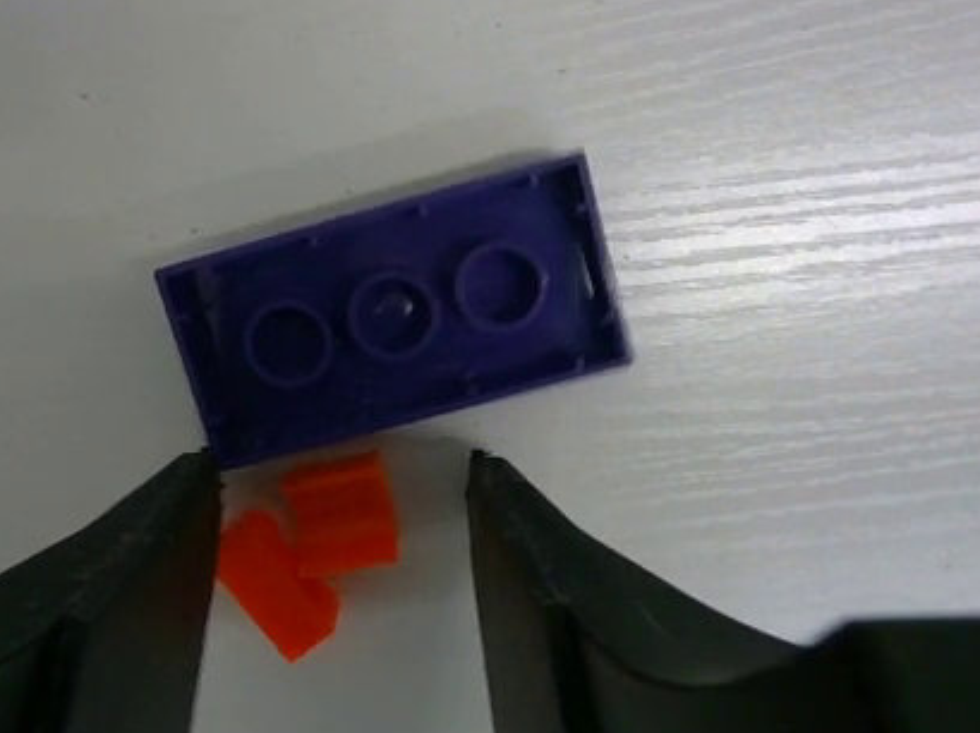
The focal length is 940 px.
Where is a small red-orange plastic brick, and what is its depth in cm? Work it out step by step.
Position in the image: (295, 609)
Edges: (228, 528), (322, 640)
Size in pixels = √((322 − 228)² + (640 − 528)²) = 146 px
Actual size ≈ 2.3 cm
Depth = focal length × actual size ÷ size in pixels = 940 × 2.3 ÷ 146 = 14.8 cm
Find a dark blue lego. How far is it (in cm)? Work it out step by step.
Position in the image: (461, 295)
Edges: (188, 369), (605, 257)
Size in pixels = √((605 − 188)² + (369 − 257)²) = 432 px
Actual size ≈ 6.4 cm
Depth = focal length × actual size ÷ size in pixels = 940 × 6.4 ÷ 432 = 13.9 cm
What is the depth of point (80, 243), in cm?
14.9
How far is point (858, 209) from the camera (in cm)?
14.1
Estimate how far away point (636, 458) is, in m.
0.149
